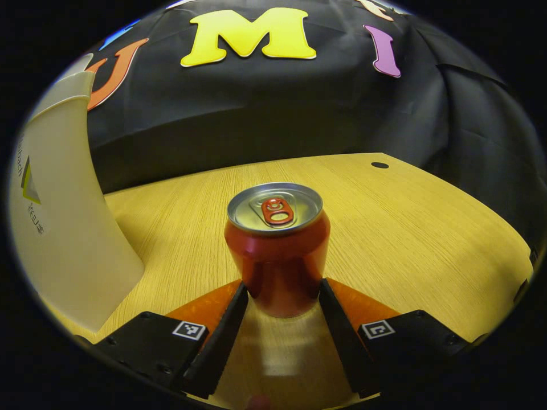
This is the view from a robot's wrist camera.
I want to know how far the point at (160, 221) is from the camera. Use millimetres.
Around 281 mm
please estimate depth for the wooden table located at (413, 239)
Use millimetres.
Around 190 mm
Compute the depth of the red pop can located at (278, 250) in camera coordinates. Use millimetres.
Around 83 mm
how far between the point at (205, 81) and the point at (145, 128)
Use millimetres.
Around 196 mm
Quick one: depth of the point at (337, 197), in millimetres?
Around 304 mm
Which has the lower depth value, the point at (205, 81) or the point at (408, 148)?
The point at (205, 81)
between the point at (188, 183) and the point at (423, 296) which is further from camera
The point at (188, 183)
